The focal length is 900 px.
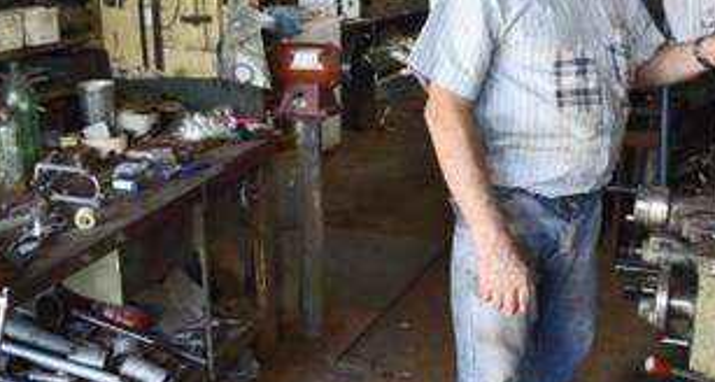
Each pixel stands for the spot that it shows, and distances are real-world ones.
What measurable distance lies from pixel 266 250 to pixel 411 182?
218 centimetres

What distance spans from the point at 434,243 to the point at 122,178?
6.37ft

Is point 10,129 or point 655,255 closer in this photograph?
point 655,255

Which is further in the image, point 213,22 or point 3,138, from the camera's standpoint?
point 213,22

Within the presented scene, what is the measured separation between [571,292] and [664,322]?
0.48 meters

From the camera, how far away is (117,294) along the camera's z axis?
2626mm

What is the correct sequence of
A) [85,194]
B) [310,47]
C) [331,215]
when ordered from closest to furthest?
[85,194] → [310,47] → [331,215]

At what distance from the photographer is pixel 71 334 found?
8.13 ft

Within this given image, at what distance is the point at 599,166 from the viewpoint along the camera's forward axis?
1.76 metres

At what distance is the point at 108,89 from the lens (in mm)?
2879

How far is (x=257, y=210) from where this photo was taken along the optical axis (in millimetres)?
2797

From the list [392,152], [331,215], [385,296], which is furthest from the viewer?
[392,152]

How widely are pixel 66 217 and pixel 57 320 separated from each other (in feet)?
1.88

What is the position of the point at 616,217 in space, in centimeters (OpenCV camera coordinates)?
(109, 11, 378)

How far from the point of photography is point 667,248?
153cm

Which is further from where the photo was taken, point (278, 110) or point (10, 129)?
point (278, 110)

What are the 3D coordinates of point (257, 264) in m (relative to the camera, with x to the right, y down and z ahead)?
(-0.32, 0.23, 2.84)

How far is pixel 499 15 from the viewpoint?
63.0 inches

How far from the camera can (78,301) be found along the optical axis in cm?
259

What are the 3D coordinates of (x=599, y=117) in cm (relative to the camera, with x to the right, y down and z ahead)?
(46, -14, 171)

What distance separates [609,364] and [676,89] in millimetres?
1519

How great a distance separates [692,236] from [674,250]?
5 centimetres

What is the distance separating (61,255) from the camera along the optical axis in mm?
1853
